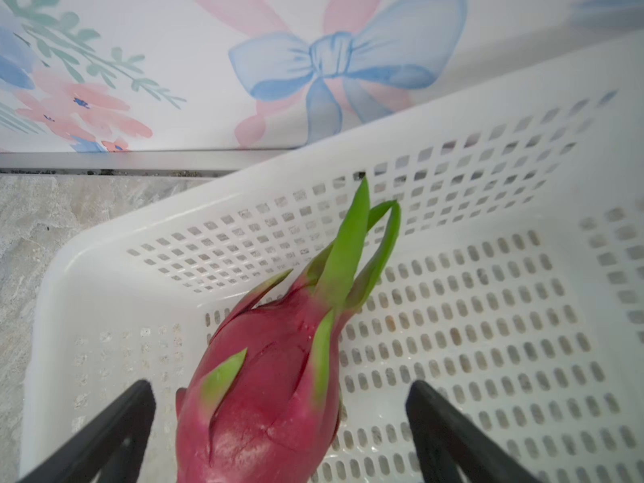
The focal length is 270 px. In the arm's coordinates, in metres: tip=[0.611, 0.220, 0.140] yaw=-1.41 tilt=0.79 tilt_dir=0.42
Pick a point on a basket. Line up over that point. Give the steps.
Basket: pixel (499, 334)
Spot straight below the gripper: (302, 379)
Gap right in the image: about 0.117 m
Gap up in the image: about 0.020 m
Image right, in the arm's axes = (cos(yaw), sin(yaw)) = (cos(-1.41), sin(-1.41)) = (0.160, -0.987)
Image up, in the arm's axes = (-sin(yaw), cos(yaw)) = (0.987, 0.160)
Move = gap right * image right + gap up * image up = 0.117 * (0.160, -0.987) + 0.020 * (0.987, 0.160) = (0.038, -0.112) m
New position = tip + move = (0.611, 0.220) + (0.038, -0.112) = (0.649, 0.108) m
Length of the move = sqrt(0.038^2 + (-0.112)^2) = 0.118 m
Lined up before the move (within 0.02 m)? 0.118 >= 0.02, so no
